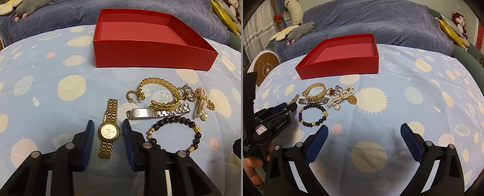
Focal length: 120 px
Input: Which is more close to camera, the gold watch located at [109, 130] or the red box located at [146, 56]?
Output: gold watch
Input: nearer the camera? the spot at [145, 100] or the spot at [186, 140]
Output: spot at [186, 140]
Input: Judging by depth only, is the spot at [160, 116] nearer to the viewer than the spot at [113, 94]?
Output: yep
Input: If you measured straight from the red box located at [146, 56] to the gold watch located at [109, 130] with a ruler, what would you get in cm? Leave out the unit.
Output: 12.3
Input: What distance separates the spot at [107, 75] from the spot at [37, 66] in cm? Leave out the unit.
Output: 14.5
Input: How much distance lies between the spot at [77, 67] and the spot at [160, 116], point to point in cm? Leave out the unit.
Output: 14.6
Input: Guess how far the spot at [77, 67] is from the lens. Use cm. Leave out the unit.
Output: 18.1
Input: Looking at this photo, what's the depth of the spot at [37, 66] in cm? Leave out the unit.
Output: 18.3
